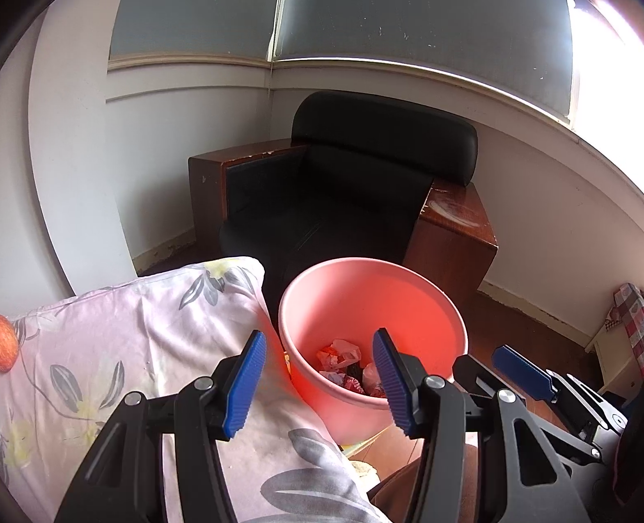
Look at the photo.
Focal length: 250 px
Q: How much is the distance from the surface at (x=331, y=302) to the surface at (x=532, y=252)?
(1) 6.18 meters
(2) 3.54 meters
(3) 2.03 meters
(4) 1.16 meters
A: (4) 1.16 meters
Q: How much is the distance from the surface at (x=281, y=230) to the surface at (x=280, y=291)?
(1) 0.19 meters
(2) 0.37 meters
A: (1) 0.19 meters
Q: How much is the distance from the surface at (x=289, y=266) to the surface at (x=311, y=405)?
(1) 0.94 meters
(2) 0.63 meters
(3) 0.42 meters
A: (3) 0.42 meters
Q: Looking at this photo, what's the depth of the surface at (x=311, y=405)?
(1) 0.24 meters
(2) 0.14 meters
(3) 0.40 meters
A: (1) 0.24 meters
Q: The surface at (x=289, y=266) nearer to the lens than the surface at (x=331, y=302)?
(1) No
(2) Yes
A: (1) No
Q: I'm checking: the surface at (x=532, y=252) further than 0.5 meters from the camera?
(1) Yes
(2) No
A: (1) Yes
